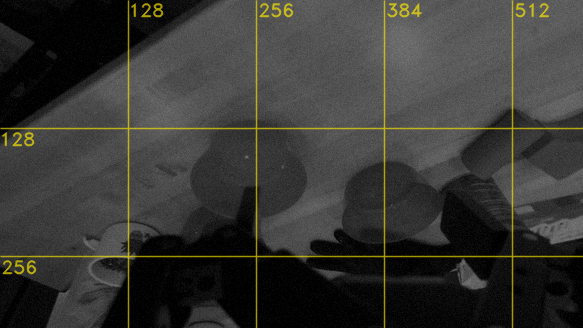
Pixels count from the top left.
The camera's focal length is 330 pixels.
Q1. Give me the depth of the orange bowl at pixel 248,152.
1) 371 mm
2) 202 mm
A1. 1

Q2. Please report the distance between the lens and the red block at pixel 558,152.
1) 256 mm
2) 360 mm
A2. 2

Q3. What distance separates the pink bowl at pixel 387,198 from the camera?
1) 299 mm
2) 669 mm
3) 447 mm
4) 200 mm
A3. 3

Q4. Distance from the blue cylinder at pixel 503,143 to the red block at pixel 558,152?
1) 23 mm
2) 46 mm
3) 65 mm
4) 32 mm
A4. 3

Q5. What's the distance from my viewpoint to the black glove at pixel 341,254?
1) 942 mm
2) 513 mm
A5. 2

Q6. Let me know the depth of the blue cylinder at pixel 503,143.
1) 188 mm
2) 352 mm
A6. 2

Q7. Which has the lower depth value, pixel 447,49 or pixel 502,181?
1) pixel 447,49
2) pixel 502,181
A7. 1

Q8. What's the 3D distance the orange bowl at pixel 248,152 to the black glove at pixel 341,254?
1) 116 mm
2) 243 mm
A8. 2

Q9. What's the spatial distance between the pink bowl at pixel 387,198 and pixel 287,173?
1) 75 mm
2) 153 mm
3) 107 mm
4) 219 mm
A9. 2

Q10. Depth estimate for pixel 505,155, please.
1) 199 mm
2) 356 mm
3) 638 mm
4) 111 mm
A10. 2

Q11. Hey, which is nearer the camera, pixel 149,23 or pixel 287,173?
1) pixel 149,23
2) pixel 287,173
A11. 2

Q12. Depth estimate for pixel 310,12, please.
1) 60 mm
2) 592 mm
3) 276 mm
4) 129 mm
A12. 3

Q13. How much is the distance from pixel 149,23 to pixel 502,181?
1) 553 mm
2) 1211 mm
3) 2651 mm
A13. 2

